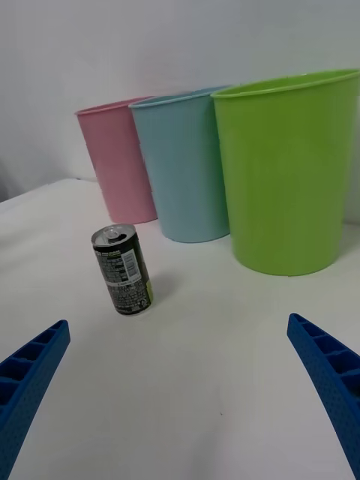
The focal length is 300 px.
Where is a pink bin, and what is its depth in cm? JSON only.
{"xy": [112, 140], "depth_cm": 51.1}
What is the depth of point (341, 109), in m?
0.283
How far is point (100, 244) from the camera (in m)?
0.324
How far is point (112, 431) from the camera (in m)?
0.245
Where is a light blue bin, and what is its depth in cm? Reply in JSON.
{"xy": [180, 151], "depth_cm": 41.7}
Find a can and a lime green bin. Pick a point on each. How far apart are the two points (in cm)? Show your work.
Can: at (119, 253), depth ≈ 32.3 cm
Lime green bin: at (286, 162), depth ≈ 30.7 cm
Offset in the image plane ≈ 20.2 cm
Depth offset = 32.3 - 30.7 = 1.6 cm
Distance = √(offset in the image plane² + depth offset²) = √(20.2² + 1.6²) = 20.3 cm
